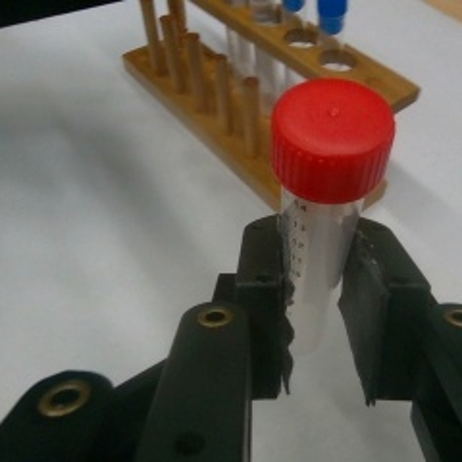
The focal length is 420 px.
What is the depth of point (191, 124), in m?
0.311
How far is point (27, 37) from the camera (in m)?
0.396
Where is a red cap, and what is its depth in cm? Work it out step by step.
Location: (332, 120)
Opposite edges: (333, 79), (333, 203)
Size in pixels = 203 − 79 = 124 px
Real size ≈ 1.8 cm
Distance from the camera = focal length × real size ÷ size in pixels = 420 × 1.8 ÷ 124 = 6.1 cm
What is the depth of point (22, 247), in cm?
25.2
